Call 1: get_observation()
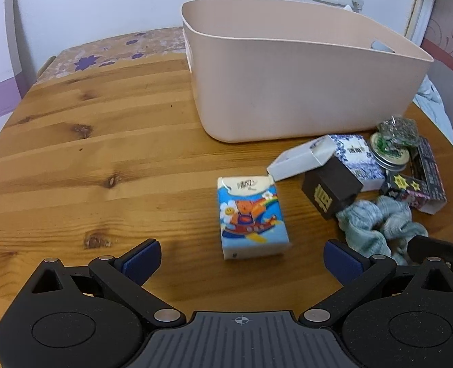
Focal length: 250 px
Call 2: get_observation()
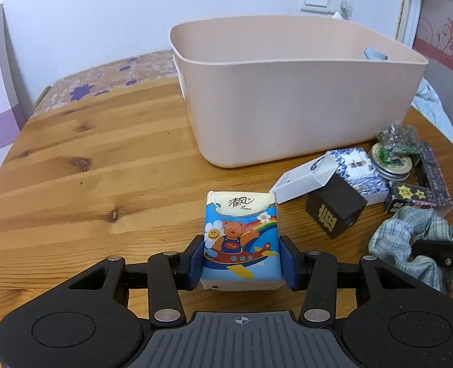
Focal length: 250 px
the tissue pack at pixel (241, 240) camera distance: 141mm
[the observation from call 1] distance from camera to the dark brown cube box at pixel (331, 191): 187mm
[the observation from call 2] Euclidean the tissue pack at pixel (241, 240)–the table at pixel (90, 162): 238mm
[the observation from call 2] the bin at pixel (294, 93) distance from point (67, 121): 368mm
